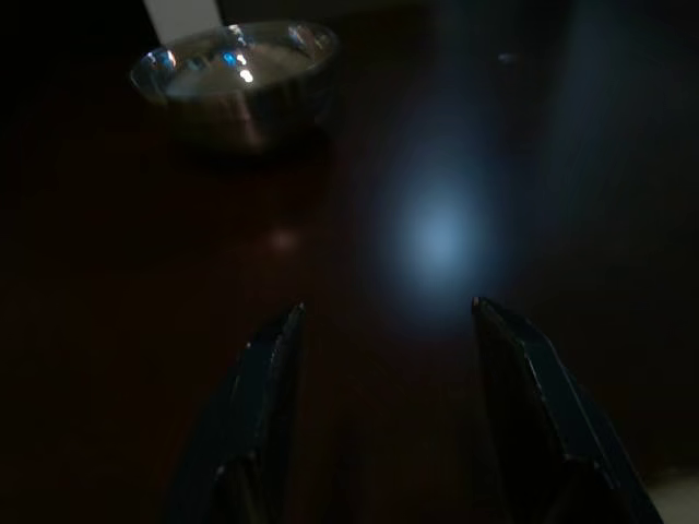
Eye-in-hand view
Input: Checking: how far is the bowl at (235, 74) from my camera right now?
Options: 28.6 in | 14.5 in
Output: 14.5 in
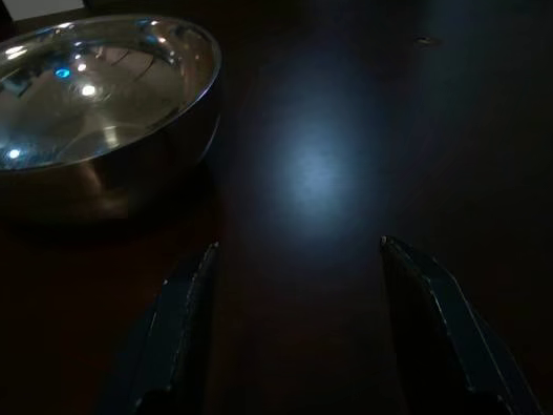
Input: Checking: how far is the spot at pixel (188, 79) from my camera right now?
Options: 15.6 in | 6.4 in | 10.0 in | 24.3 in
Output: 10.0 in
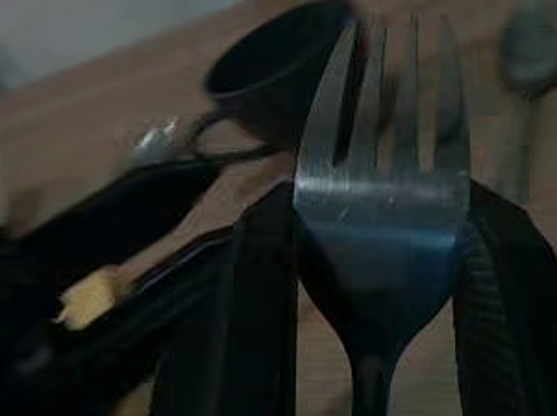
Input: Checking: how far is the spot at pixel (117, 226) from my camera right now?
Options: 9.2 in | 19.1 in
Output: 9.2 in
